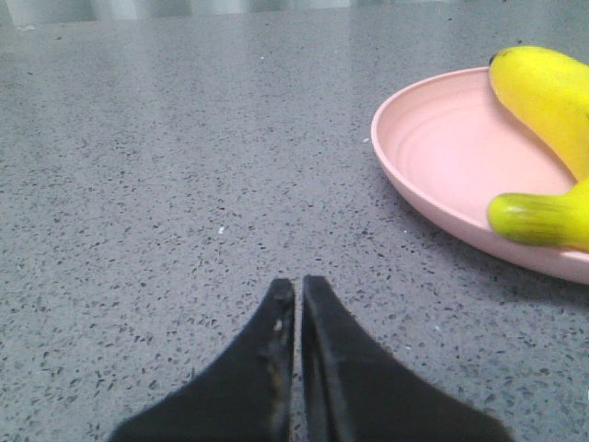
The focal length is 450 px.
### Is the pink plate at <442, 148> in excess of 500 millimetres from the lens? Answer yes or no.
no

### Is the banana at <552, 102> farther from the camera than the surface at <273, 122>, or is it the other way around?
the surface at <273, 122>

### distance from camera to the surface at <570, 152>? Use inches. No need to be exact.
approx. 9 inches

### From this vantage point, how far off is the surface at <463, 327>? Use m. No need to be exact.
approx. 0.17 metres

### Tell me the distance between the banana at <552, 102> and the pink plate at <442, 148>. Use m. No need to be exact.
approx. 0.06 metres

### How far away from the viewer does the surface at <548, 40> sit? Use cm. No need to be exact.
approx. 45 centimetres

